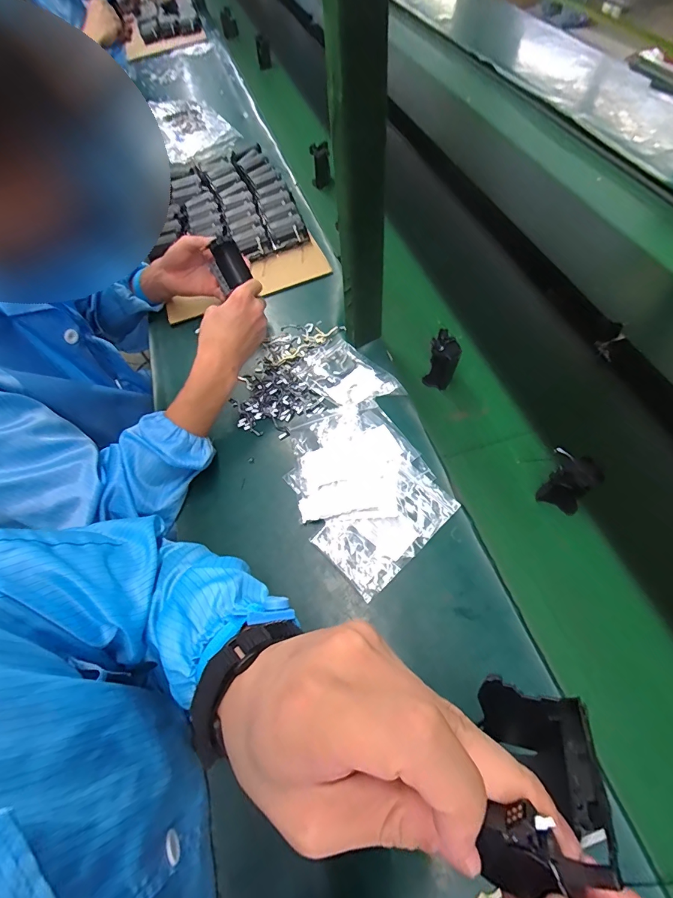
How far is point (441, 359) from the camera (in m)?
0.530
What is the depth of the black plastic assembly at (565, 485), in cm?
44.6
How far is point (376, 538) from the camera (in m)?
0.456
